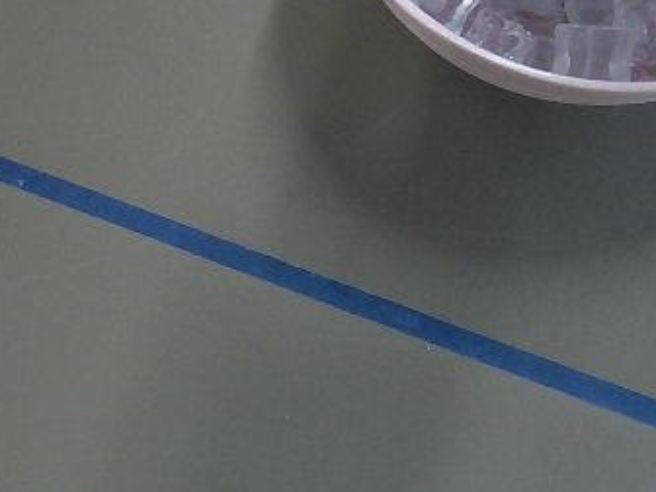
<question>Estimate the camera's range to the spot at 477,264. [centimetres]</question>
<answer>36</answer>
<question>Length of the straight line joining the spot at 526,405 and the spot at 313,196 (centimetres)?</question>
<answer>12</answer>
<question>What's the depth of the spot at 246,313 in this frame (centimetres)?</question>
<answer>36</answer>
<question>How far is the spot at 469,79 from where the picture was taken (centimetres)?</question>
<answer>37</answer>
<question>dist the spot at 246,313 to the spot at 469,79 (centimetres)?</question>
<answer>13</answer>
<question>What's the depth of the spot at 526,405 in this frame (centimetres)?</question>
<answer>35</answer>
